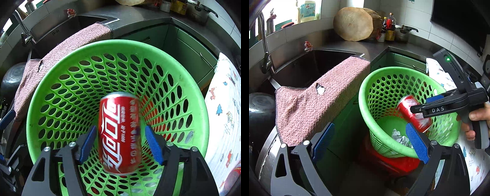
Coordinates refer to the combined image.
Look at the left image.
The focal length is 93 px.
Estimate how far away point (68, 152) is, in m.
0.061
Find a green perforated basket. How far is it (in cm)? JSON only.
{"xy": [49, 84], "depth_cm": 12.8}
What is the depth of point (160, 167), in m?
0.122
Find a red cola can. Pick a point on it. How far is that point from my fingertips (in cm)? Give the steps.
Where the fingertips would meet: pixel (121, 128), depth ≈ 12.9 cm
Red cola can: pixel (119, 132), depth ≈ 8.9 cm
Ahead = object depth − fingertip depth = 8.9 − 12.9 = -4.0 cm
Right of the fingertips ≈ -0.1 cm
Down from the fingertips ≈ -0.6 cm
Straight-line distance = √(ahead² + right² + down²) = √((-4.0)² + (-0.1)² + (-0.6)²) = 4.0 cm
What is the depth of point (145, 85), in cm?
19.0
